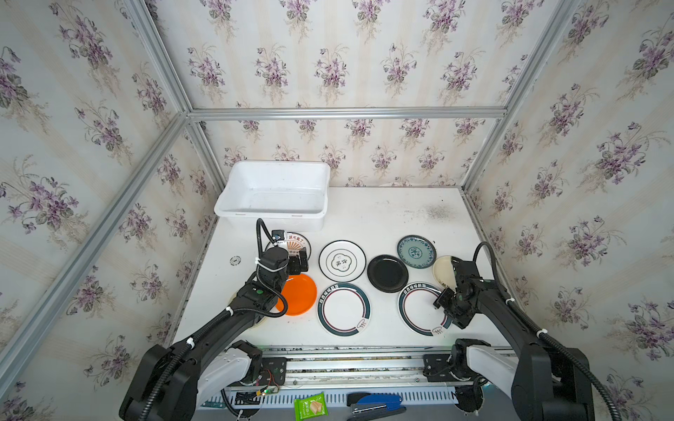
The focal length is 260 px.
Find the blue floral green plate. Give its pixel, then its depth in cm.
(417, 252), 101.1 cm
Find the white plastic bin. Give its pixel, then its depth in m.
(290, 196), 1.198 m
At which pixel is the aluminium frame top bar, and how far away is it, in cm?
(494, 111), 99.1 cm
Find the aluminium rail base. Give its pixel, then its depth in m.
(338, 373), 0.752 m
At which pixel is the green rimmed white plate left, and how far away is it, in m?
(344, 309), 0.855 m
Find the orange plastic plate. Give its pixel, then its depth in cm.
(298, 289), 89.9 cm
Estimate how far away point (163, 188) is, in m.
0.860
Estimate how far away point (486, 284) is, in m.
0.628
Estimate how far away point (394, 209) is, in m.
1.159
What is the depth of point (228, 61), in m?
0.894
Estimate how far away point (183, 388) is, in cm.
38.7
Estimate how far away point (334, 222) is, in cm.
111.5
